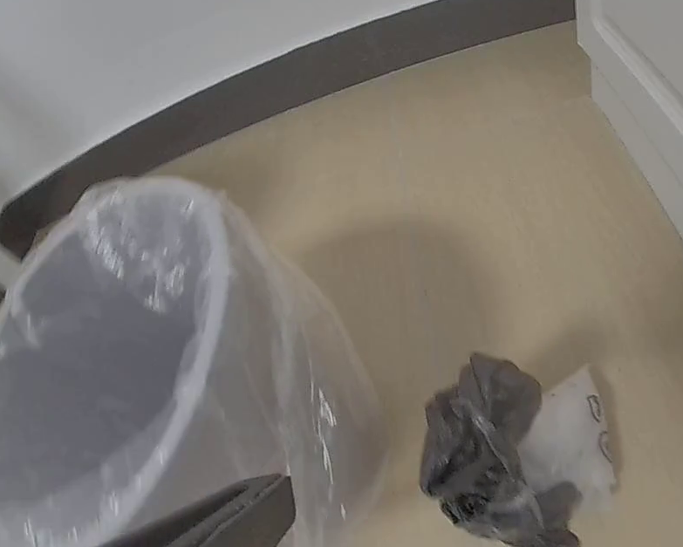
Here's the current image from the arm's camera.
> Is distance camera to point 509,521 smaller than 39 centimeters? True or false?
True.
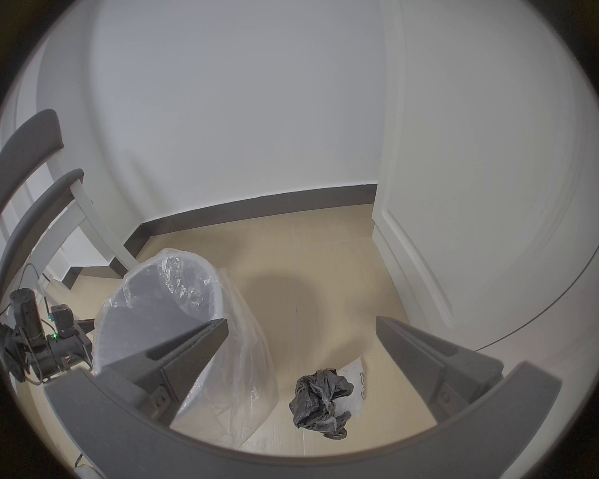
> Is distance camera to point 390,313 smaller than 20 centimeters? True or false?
False.
